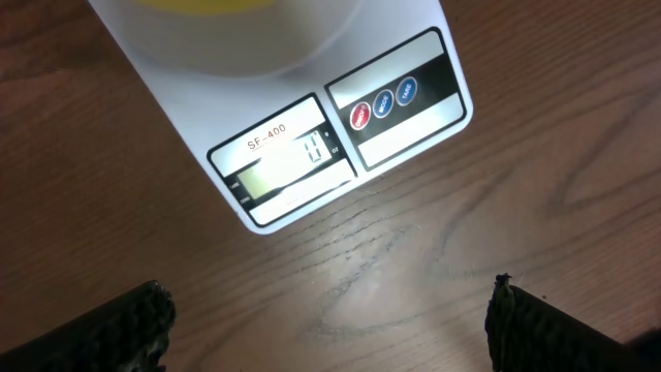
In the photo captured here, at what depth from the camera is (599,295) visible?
262 mm

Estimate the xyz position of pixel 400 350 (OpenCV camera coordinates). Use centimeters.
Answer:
(5.2, 12.6, 25.7)

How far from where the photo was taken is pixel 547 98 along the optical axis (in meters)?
0.214

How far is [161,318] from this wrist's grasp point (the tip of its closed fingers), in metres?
0.049

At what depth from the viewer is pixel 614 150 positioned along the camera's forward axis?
229 millimetres

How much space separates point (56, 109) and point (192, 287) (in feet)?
0.433

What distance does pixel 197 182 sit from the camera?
20.5 cm

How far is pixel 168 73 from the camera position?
16.4 centimetres

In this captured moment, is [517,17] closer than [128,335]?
No

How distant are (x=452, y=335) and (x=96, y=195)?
0.872ft

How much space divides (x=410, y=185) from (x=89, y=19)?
0.205m

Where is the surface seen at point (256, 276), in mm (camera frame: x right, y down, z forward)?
(-51, 61, 227)

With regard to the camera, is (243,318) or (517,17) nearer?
(517,17)

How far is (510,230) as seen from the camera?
0.781 ft

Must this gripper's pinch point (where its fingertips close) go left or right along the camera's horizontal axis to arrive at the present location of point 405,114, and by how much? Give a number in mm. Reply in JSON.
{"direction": "right", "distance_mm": 42}

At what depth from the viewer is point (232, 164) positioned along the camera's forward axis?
184 mm

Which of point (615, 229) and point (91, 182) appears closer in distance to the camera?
point (91, 182)

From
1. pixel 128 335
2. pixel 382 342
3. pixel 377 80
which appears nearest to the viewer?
pixel 128 335

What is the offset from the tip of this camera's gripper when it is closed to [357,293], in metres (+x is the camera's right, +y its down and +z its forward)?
(0.019, 0.043, 0.144)

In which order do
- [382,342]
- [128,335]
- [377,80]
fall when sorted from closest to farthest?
1. [128,335]
2. [377,80]
3. [382,342]

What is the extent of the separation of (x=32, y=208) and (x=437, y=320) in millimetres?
279

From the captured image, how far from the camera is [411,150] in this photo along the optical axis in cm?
19.8

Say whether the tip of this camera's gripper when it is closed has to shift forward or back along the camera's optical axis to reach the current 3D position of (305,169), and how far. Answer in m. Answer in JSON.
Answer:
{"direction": "forward", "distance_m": 0.097}

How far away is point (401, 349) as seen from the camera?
0.256m

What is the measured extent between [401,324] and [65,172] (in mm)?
243

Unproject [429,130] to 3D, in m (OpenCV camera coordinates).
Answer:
(0.056, -0.032, 0.195)

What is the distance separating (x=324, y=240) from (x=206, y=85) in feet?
0.390
